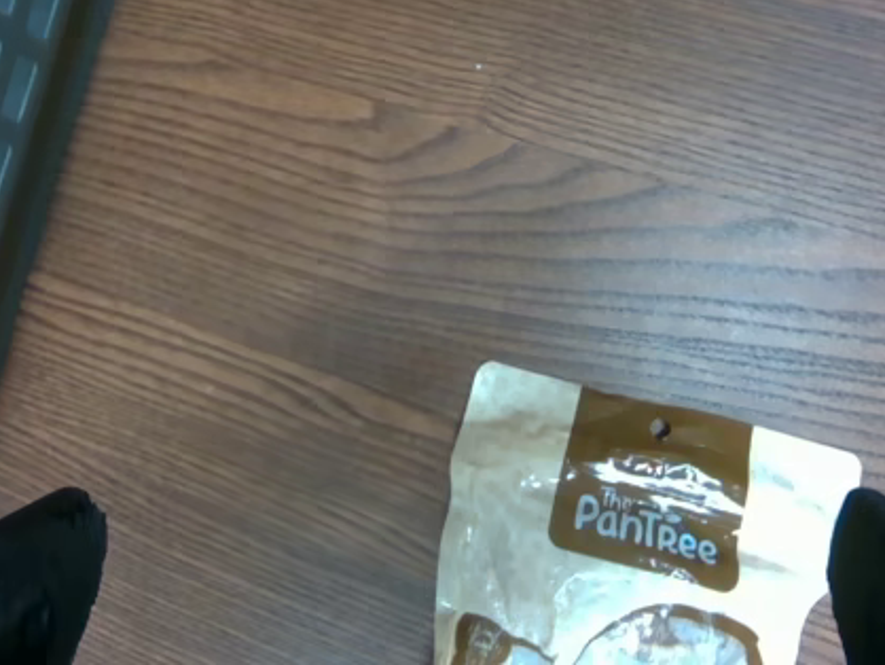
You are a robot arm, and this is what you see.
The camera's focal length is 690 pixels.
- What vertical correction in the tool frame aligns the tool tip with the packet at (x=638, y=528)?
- down: 12.8 cm
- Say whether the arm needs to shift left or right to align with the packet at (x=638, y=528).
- right
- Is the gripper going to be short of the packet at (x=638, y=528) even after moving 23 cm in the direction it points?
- no
